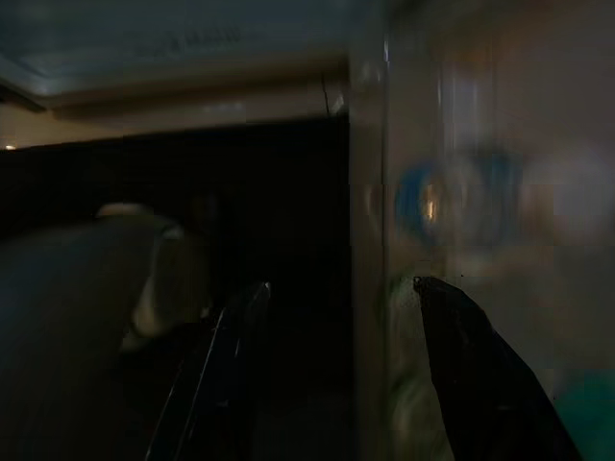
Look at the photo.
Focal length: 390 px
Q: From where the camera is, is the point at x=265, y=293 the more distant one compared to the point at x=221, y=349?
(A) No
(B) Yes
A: B
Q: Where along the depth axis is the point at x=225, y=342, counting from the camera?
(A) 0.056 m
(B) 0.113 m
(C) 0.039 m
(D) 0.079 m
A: D
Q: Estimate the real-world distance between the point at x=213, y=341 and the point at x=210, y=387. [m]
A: 0.008 m
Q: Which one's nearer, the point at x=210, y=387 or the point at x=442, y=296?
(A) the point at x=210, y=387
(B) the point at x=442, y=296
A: A
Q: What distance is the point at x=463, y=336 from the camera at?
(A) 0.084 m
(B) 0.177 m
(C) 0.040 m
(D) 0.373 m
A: A
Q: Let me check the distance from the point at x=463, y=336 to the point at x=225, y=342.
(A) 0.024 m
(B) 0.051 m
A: B
